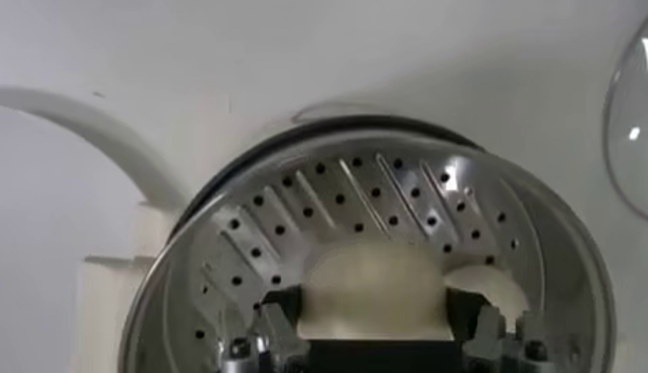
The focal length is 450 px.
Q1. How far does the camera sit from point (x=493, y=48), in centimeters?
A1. 43.5 centimeters

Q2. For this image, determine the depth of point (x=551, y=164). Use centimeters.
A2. 47.3 centimeters

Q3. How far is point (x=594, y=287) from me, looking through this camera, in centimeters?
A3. 25.9 centimeters

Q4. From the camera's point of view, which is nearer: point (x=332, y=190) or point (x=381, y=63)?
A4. point (x=332, y=190)

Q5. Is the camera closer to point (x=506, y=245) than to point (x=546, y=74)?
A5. yes

